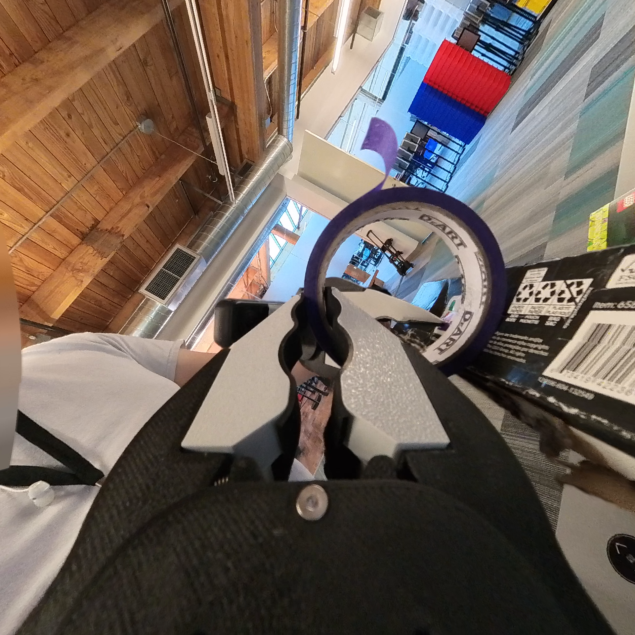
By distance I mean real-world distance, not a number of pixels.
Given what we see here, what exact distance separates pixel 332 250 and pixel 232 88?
430.4 cm

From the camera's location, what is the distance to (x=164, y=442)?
0.065 m

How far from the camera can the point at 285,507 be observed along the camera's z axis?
0.163ft

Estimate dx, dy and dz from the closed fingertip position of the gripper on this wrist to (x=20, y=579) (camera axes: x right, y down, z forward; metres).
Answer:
(-0.218, 0.207, 0.044)

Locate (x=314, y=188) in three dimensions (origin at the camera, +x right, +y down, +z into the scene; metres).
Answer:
(-0.050, -2.043, 4.204)

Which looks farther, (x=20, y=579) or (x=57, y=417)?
(x=57, y=417)

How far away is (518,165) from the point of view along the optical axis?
2516 mm

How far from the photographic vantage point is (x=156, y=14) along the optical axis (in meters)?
2.038

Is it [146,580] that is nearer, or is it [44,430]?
[146,580]

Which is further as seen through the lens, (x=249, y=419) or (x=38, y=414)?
(x=38, y=414)

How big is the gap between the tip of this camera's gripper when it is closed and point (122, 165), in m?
3.585

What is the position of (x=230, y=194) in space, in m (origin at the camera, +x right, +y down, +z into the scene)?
(-0.986, -1.394, 3.014)

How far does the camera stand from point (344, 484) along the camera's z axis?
5.2cm

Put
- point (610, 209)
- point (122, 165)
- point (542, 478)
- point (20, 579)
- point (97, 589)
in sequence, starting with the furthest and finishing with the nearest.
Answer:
point (122, 165)
point (542, 478)
point (610, 209)
point (20, 579)
point (97, 589)

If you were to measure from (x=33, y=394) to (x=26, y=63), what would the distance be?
2.751 meters

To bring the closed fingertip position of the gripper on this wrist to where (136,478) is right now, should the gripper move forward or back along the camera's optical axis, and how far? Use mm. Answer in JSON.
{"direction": "back", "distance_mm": 96}

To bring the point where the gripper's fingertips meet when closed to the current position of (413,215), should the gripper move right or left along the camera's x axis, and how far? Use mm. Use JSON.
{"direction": "right", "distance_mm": 49}

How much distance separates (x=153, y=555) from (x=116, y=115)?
351.4 centimetres

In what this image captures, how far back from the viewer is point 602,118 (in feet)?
5.591

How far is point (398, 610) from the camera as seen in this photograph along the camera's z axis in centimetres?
3.9

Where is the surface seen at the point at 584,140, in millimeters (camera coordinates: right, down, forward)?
(1772, -1175, 1767)

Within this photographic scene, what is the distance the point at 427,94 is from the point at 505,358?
6.214 metres

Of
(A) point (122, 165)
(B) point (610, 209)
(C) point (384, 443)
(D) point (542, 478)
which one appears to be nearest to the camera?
(C) point (384, 443)

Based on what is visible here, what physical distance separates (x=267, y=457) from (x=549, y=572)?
59mm

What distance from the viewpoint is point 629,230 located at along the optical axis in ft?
1.083

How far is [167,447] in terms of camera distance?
6.4 cm

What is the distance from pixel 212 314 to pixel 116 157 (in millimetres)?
2190
